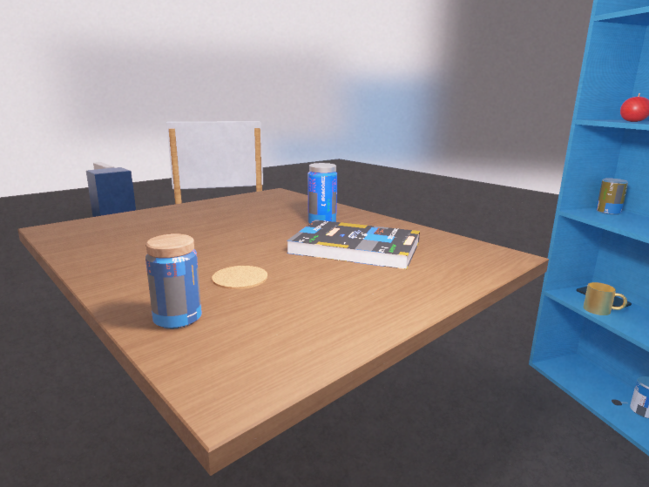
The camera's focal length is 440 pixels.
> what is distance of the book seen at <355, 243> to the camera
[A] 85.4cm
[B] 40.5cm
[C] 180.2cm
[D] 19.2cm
[A] 85.4cm
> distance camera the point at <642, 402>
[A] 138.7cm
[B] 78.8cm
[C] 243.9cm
[A] 138.7cm
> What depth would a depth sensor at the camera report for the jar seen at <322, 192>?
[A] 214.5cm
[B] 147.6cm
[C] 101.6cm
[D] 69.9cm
[C] 101.6cm
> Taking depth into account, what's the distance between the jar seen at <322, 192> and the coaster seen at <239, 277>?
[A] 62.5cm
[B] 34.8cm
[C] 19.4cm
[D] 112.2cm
[B] 34.8cm
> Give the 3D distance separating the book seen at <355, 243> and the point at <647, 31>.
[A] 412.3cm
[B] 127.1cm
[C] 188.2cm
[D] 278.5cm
[B] 127.1cm
